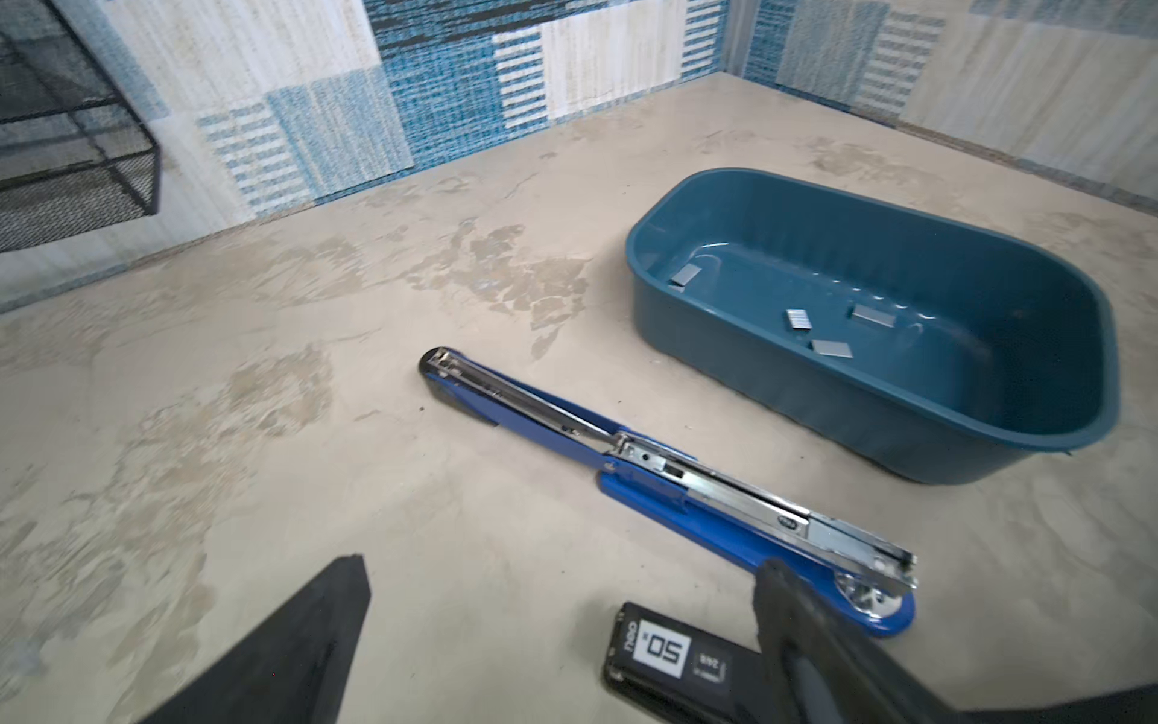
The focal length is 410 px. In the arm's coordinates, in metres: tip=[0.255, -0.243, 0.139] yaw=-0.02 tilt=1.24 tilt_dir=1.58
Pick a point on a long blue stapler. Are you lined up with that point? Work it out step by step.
Long blue stapler: at (745, 523)
Going straight down, the gripper lands at: (571, 674)
Offset right in the image ≈ 0.088 m
Offset up in the image ≈ 0.051 m
Image right, in the arm's axes = (cos(yaw), sin(yaw)) = (cos(-0.02), sin(-0.02)) = (1.000, -0.020)
Image up, in the arm's axes = (-sin(yaw), cos(yaw)) = (0.020, 1.000)
Move = offset right × image right + offset up × image up = 0.088 × (1.000, -0.020) + 0.051 × (0.020, 1.000) = (0.089, 0.049) m
Target = tip + move = (0.255, -0.243) + (0.089, 0.049) = (0.344, -0.194) m
Distance to move = √(0.089² + 0.049²) = 0.102 m
Lined up (within 0.02 m)? 0.102 ≥ 0.02, so no
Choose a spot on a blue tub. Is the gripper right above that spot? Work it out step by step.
Blue tub: at (974, 327)
Going straight down, the gripper lands at: (571, 674)
Offset right in the image ≈ 0.282 m
Offset up in the image ≈ 0.170 m
Image right, in the arm's axes = (cos(yaw), sin(yaw)) = (cos(-0.02), sin(-0.02)) = (1.000, -0.020)
Image up, in the arm's axes = (-sin(yaw), cos(yaw)) = (0.020, 1.000)
Move = offset right × image right + offset up × image up = 0.282 × (1.000, -0.020) + 0.170 × (0.020, 1.000) = (0.285, 0.164) m
Target = tip + move = (0.255, -0.243) + (0.285, 0.164) = (0.540, -0.079) m
Distance to move = √(0.285² + 0.164²) = 0.329 m
Lined up (within 0.02 m)? 0.329 ≥ 0.02, so no
